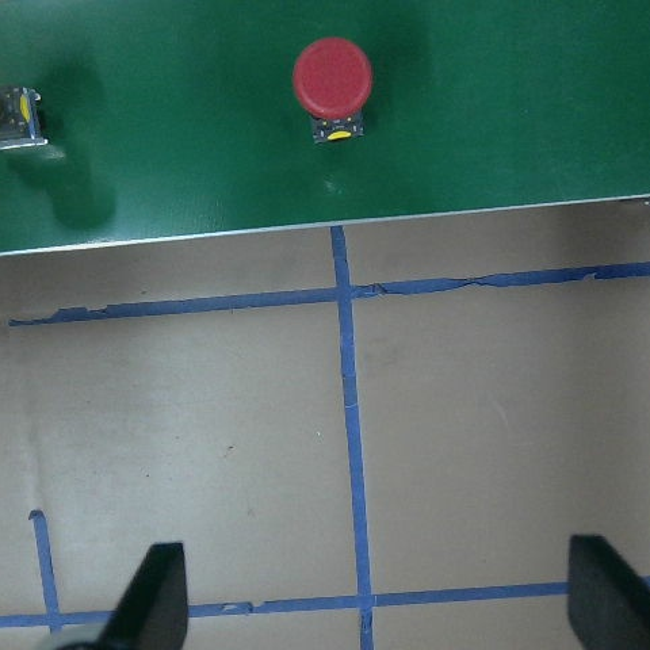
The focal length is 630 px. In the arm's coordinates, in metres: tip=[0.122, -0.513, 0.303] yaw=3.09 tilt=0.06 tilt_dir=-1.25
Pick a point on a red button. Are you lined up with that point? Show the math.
Red button: at (331, 71)
Going straight down, the gripper lands at: (353, 380)
Gap right in the picture ≈ -0.009 m
Gap up in the picture ≈ 0.179 m
Picture right, in the arm's axes = (cos(yaw), sin(yaw)) = (cos(3.09), sin(3.09)) = (-0.999, 0.052)
Picture up, in the arm's axes = (-sin(yaw), cos(yaw)) = (-0.052, -0.999)
Move = gap right * picture right + gap up * picture up = -0.009 * (-0.999, 0.052) + 0.179 * (-0.052, -0.999) = (0.000, -0.179) m
Goal = tip + move = (0.122, -0.513) + (0.000, -0.179) = (0.122, -0.692) m
Length of the move = sqrt(0.000^2 + (-0.179)^2) = 0.179 m
Lined up (within 0.02 m)? 0.179 >= 0.02, so no
